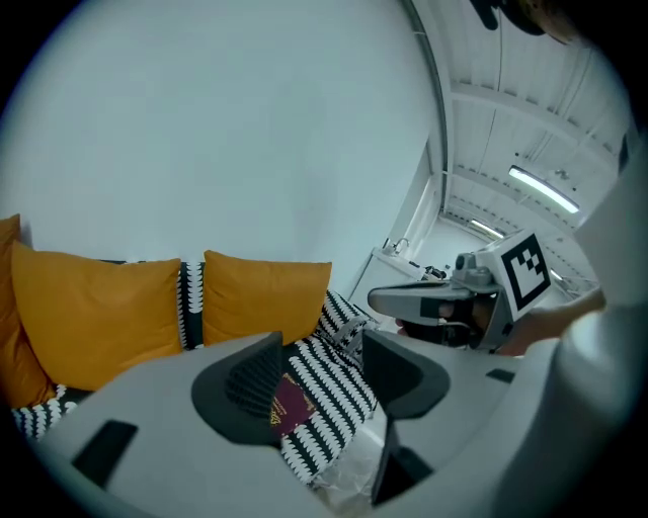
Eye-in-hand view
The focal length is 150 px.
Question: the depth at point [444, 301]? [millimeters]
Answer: 115mm

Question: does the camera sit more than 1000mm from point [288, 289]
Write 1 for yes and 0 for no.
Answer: 0

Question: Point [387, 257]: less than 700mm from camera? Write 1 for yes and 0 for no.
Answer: 0

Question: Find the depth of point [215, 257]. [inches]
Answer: 14.0in

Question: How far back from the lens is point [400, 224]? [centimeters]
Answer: 225.6cm

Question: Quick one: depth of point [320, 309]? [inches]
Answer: 27.7in

